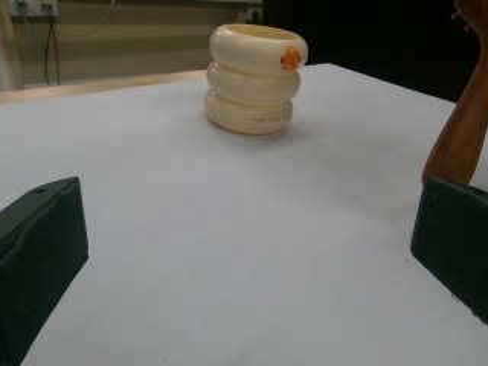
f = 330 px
**Could you tell me whether the cup would fit into a gap 6cm wide?
[A] Yes
[B] No**
[B] No

